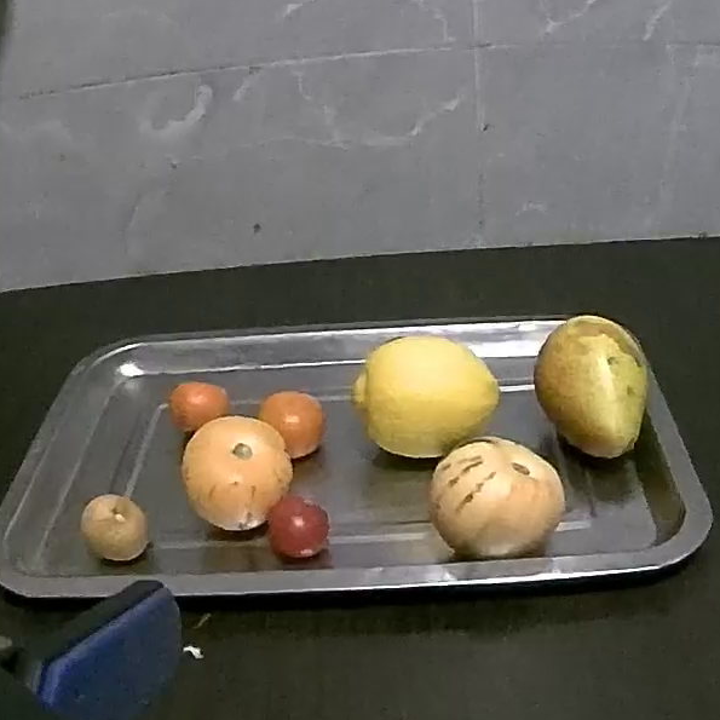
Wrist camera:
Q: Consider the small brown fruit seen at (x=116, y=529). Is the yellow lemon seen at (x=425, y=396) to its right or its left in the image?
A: right
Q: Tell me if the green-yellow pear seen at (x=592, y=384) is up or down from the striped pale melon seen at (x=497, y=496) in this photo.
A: up
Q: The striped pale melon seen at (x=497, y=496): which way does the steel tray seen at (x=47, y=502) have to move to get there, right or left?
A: right
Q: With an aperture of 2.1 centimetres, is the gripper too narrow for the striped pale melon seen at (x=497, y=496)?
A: yes
